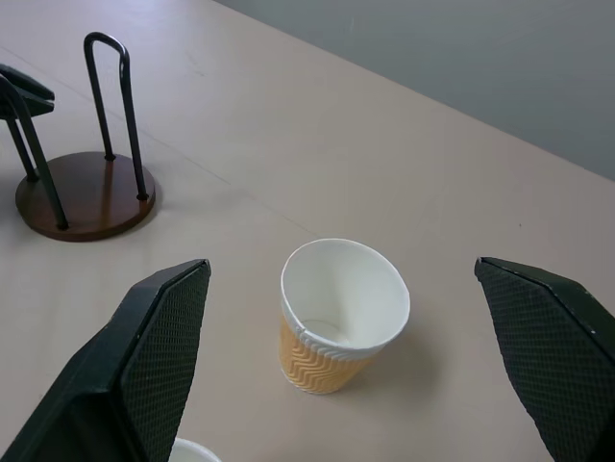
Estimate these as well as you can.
How wide is the cup at (344, 294), for grasping purposes (millimetres)?
Answer: It measures about 69 mm.
